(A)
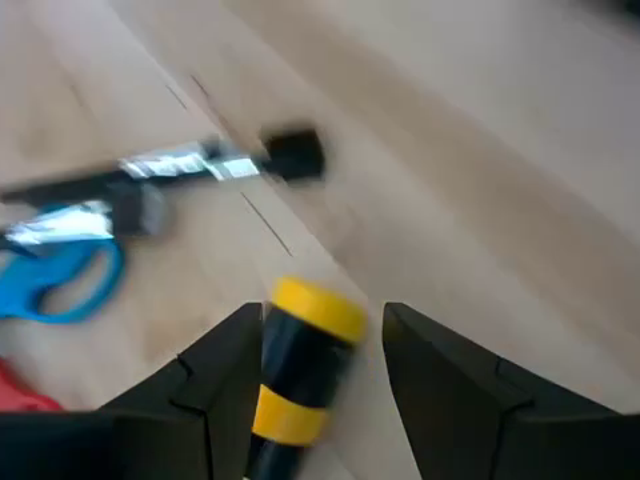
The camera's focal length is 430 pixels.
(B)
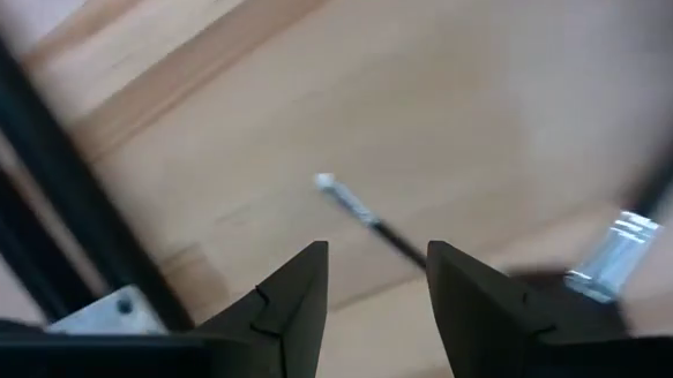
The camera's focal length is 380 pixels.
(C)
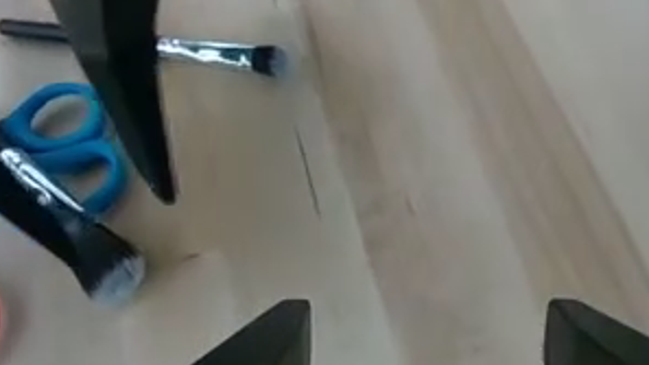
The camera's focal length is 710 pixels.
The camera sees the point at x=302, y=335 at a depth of 94mm.
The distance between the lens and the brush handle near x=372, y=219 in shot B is 200mm.
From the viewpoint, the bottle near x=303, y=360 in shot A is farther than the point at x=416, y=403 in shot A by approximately 46mm.
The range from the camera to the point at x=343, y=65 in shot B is 183mm.
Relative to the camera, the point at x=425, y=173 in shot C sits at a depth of 229mm.
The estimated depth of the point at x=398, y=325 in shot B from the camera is 213mm.
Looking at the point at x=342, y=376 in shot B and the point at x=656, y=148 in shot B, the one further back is the point at x=342, y=376 in shot B.
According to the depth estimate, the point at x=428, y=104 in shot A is 179mm from the camera.
